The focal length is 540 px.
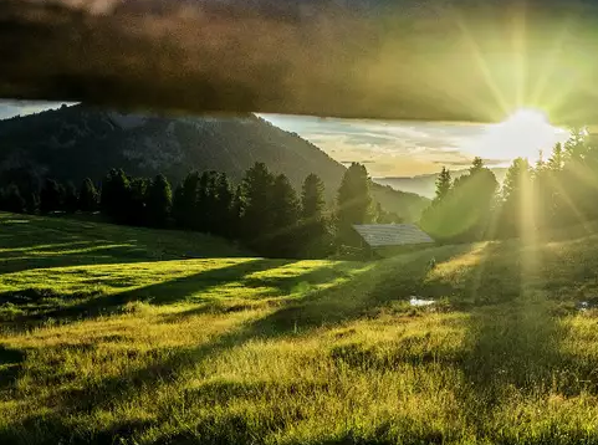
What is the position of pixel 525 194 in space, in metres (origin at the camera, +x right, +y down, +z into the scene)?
(30.95, -3.86, 71.28)

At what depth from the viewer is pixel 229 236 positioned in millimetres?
72747

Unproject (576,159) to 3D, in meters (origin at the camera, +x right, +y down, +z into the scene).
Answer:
(37.16, -8.47, 69.24)

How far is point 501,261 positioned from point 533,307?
13.8 metres

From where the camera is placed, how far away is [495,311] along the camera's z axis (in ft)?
64.2

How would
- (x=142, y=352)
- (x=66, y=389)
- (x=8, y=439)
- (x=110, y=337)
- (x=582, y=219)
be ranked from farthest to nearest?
(x=582, y=219) > (x=110, y=337) > (x=142, y=352) > (x=66, y=389) > (x=8, y=439)

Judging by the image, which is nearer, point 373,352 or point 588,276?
point 373,352

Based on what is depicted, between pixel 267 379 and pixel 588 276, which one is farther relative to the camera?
pixel 588 276

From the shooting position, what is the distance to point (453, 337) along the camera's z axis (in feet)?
45.7

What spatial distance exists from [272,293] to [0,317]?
13917mm

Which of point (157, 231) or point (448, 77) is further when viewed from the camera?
point (157, 231)

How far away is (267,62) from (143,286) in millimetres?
35101

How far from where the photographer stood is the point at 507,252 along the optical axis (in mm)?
37136

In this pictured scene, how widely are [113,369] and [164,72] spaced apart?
13.9m

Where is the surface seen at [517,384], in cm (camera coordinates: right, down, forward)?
(392, 291, 921)

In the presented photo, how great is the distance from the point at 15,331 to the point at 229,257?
3375 centimetres

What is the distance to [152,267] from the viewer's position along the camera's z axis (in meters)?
42.9

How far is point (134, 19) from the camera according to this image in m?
1.03

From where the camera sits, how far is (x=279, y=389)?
976 cm

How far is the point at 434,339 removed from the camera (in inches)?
534

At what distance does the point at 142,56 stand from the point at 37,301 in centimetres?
3229

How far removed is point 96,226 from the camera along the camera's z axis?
2646 inches

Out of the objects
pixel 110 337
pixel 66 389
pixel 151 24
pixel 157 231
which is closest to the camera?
pixel 151 24
